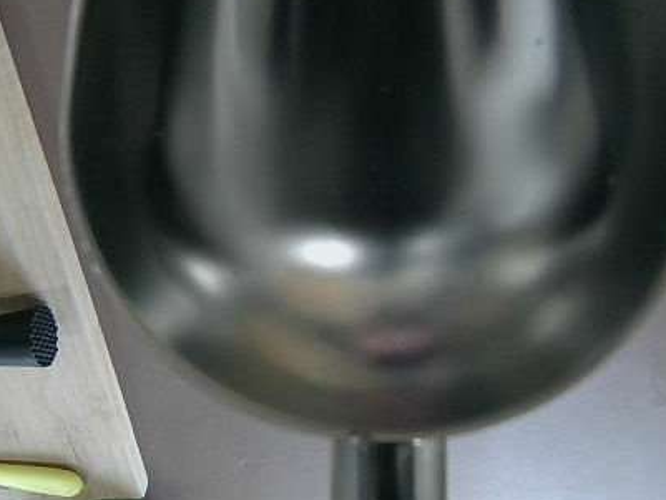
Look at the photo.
Input: How far away from the viewer does the spot at (x=206, y=103) sit? Tell me briefly.
Output: 11.6 cm.
Input: I want to know how far the spot at (x=587, y=392) is from the camera. Tell me briefly.
Output: About 46.7 cm from the camera.
Input: Find the distance between the spot at (x=552, y=309) and the camera. Tell me briefly.
Output: The spot at (x=552, y=309) sits about 13.0 cm away.
Input: What's the length of the vector from the spot at (x=68, y=314) to the spot at (x=206, y=103)? Tell me briefly.
Output: Around 32.2 cm.
